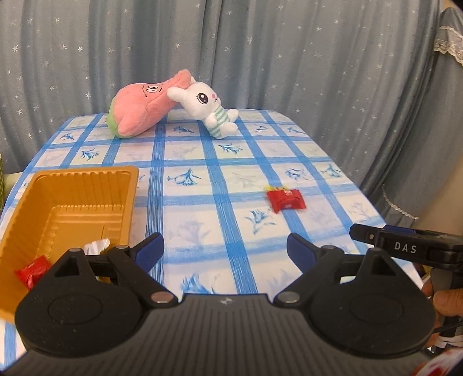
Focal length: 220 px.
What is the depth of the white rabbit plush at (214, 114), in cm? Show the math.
True size ≈ 16.4 cm
Edge pixels: (184, 88), (236, 133)
Size in the image = sqrt((236 - 184)^2 + (133 - 88)^2) = 69 px
Depth = focal length * true size / size in the image = 220 * 16.4 / 69 = 52.3 cm
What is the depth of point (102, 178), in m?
0.313
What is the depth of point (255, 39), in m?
0.603
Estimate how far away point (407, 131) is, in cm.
95.7
